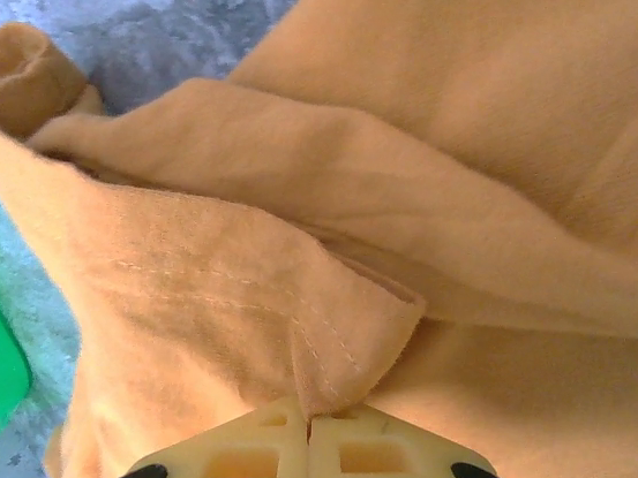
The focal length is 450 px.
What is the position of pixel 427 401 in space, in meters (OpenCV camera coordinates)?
(0.021, 0.032, 0.089)

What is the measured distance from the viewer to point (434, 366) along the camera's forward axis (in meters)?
0.09

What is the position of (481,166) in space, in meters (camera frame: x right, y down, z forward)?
(0.026, -0.012, 0.074)

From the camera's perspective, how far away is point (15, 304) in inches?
12.12

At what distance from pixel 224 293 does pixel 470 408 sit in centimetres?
5.3

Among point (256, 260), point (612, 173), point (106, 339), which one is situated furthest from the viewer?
point (106, 339)

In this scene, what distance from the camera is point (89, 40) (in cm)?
14.0

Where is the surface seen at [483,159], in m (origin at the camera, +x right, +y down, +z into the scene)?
(0.027, -0.013, 0.074)

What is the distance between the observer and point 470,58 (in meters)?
0.07

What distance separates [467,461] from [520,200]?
39 millimetres

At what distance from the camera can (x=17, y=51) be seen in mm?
122

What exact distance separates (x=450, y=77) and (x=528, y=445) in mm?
67

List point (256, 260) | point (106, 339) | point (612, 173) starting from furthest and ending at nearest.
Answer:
point (106, 339), point (256, 260), point (612, 173)

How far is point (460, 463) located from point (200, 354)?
0.06 m

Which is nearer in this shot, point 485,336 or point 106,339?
point 485,336

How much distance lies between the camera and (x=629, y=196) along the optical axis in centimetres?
6.4

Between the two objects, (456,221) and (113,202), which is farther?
(113,202)

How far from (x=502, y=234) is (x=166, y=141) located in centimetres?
6.6

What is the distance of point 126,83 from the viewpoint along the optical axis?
13.5 centimetres

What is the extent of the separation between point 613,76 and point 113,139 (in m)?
0.09

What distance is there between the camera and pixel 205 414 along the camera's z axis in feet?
0.34

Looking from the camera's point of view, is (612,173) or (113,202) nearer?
(612,173)

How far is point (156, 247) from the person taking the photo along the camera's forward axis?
93 millimetres
